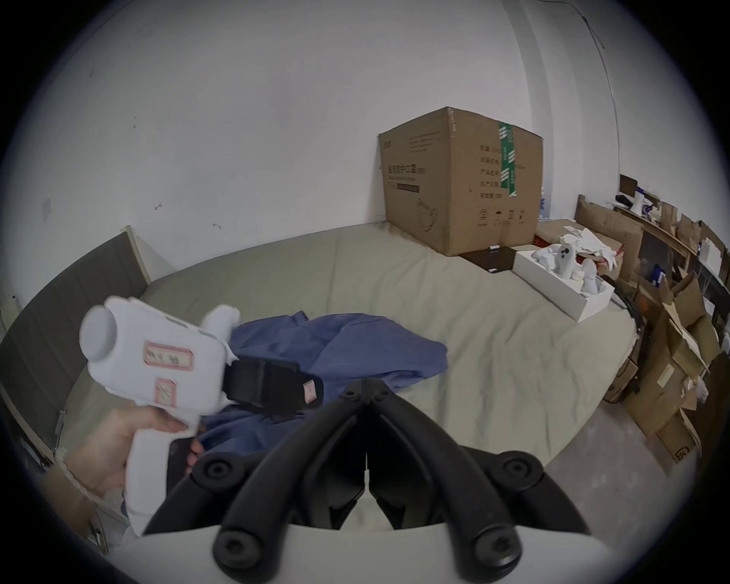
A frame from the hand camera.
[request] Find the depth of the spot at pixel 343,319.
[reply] Roughly 400 mm
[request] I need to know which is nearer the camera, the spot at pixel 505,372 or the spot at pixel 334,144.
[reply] The spot at pixel 505,372
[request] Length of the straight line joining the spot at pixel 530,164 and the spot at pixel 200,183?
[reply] Roughly 1496 mm
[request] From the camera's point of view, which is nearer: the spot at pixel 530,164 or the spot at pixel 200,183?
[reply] The spot at pixel 530,164
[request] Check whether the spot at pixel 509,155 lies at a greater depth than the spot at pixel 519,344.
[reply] Yes
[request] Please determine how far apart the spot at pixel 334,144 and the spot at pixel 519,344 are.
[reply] Roughly 1112 mm
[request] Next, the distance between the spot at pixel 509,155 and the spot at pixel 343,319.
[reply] Roughly 792 mm
